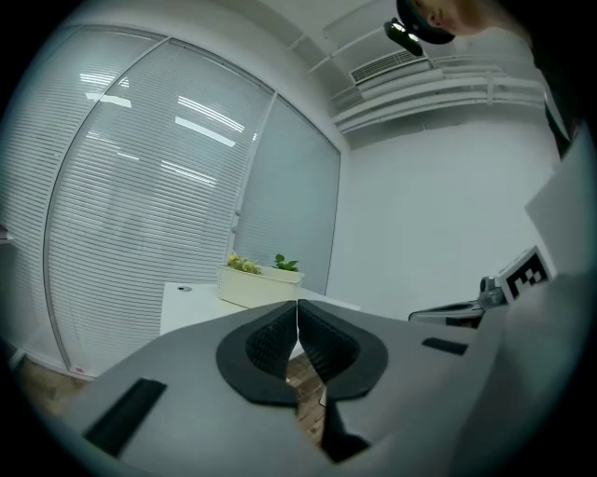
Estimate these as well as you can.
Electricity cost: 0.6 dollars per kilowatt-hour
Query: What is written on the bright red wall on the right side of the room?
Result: The wall is white, not red.
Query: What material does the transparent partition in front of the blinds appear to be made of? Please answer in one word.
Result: Glass
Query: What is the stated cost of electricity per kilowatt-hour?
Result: 0.6 dollars
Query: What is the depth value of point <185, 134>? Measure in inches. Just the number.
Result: 22
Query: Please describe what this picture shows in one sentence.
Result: A fisheye view past a gripper's black fingers shows a planter with small plants on a white table, in a room with white walls and blinds behind glass panels, with part of a person visible at the upper right.
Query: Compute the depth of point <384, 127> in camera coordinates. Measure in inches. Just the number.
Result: 64
